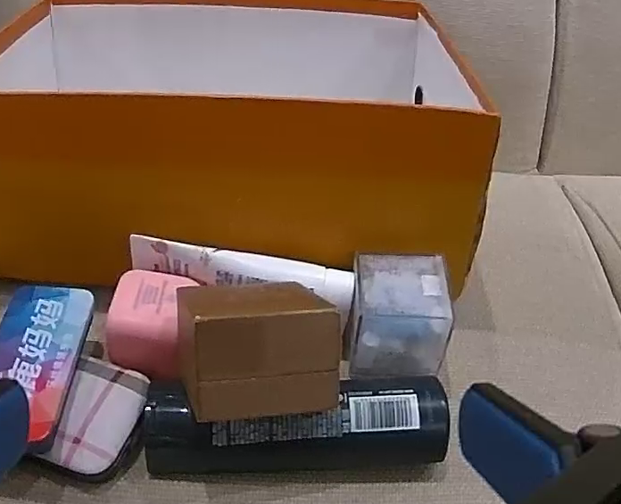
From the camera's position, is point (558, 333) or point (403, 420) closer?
point (403, 420)

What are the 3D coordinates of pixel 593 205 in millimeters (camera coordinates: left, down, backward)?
(-218, -35, -477)

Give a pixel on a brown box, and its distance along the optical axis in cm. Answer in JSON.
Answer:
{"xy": [263, 364], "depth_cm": 25.3}

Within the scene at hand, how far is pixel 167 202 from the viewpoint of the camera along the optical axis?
318 mm

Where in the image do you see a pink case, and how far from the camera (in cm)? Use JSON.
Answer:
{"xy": [143, 333], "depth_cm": 29.9}

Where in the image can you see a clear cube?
(401, 315)

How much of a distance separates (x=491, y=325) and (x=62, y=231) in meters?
0.244

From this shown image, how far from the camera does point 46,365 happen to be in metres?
0.283

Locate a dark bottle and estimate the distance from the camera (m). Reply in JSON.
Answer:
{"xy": [303, 426], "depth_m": 0.277}

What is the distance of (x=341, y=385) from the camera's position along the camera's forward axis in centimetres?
29.0

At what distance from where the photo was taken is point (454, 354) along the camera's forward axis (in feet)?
1.171

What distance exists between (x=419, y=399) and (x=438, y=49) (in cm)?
24.7

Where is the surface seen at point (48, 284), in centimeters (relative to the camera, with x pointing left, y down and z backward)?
(14.7, 1.9, -35.3)

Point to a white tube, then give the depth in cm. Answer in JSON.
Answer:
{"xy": [250, 266], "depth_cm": 31.8}

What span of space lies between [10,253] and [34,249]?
0.054ft

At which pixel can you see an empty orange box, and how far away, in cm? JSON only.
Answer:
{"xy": [210, 185], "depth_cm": 31.4}

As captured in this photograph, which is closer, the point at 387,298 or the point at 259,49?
the point at 387,298

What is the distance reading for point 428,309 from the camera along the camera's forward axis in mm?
310

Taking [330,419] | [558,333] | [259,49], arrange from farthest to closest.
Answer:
[259,49], [558,333], [330,419]

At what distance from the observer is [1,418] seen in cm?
11.1

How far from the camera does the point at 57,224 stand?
32.6 cm

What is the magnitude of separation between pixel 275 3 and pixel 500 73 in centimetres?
19.7

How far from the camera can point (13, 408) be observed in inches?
4.57
